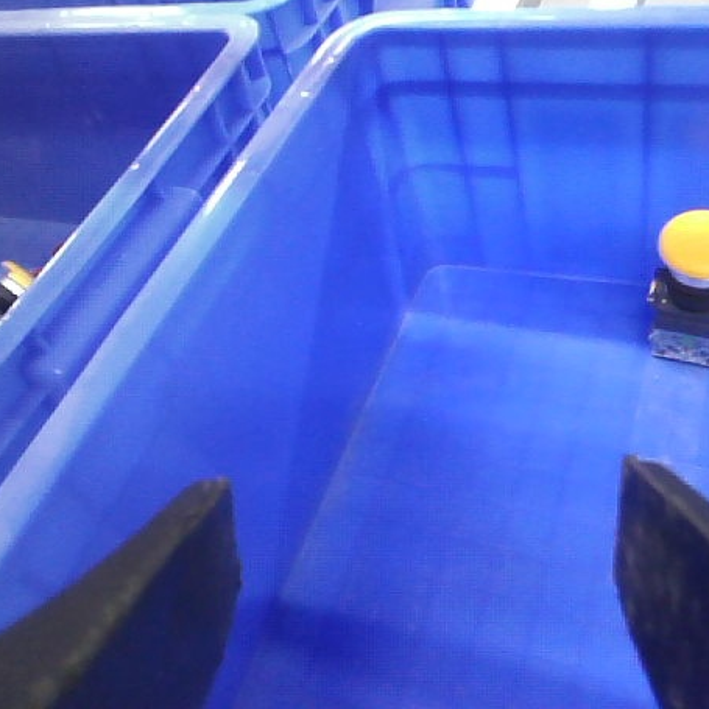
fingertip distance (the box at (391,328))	325 mm.
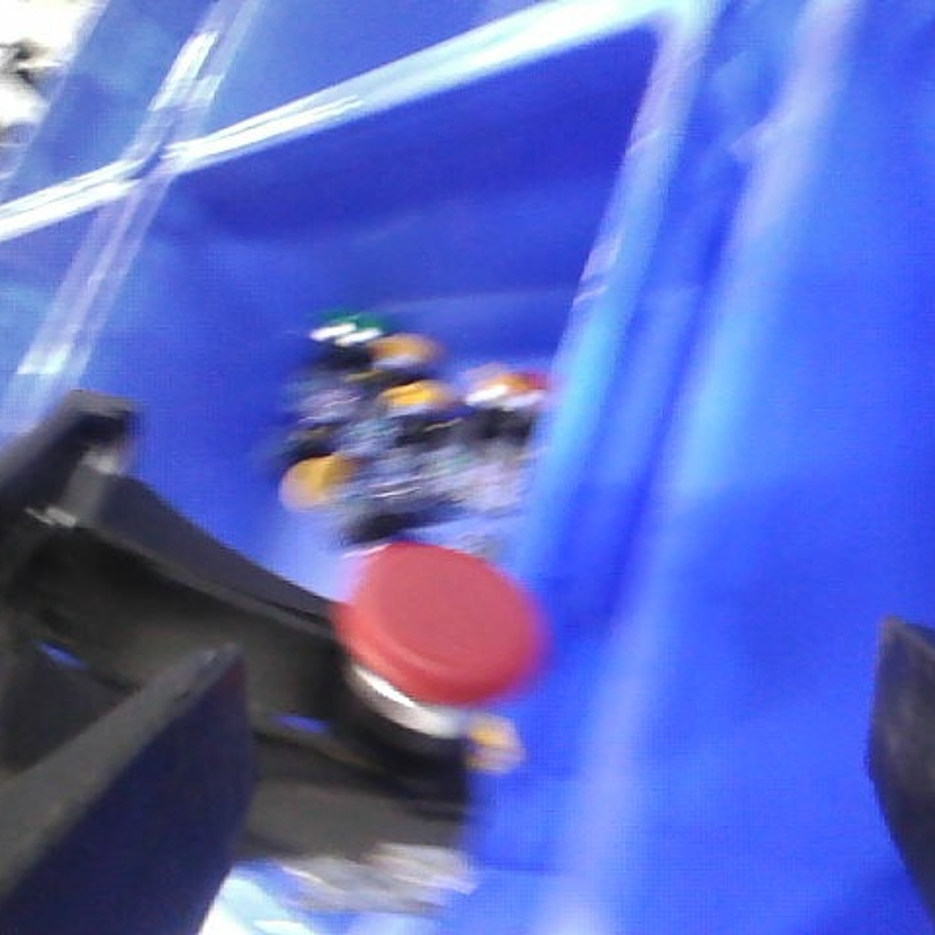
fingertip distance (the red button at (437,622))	60 mm.
